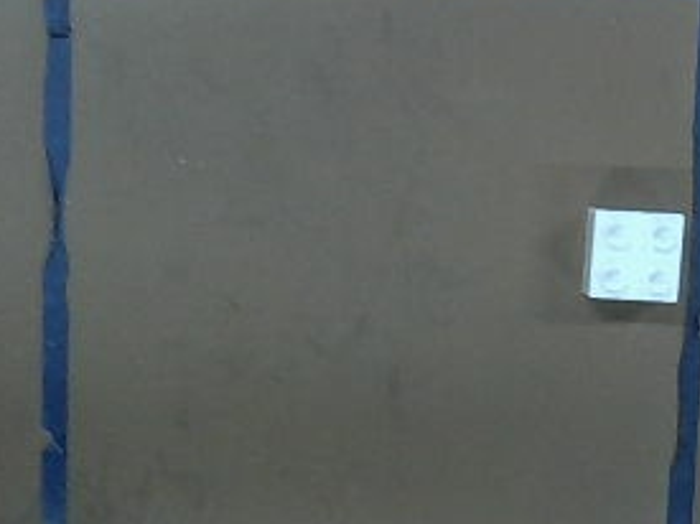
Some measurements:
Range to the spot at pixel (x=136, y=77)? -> 43.7 cm
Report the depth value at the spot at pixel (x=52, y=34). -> 43.7 cm
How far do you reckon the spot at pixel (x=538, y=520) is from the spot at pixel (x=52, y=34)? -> 25.5 cm
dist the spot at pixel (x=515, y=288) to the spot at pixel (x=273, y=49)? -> 12.5 cm
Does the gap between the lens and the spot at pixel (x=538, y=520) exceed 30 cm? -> yes
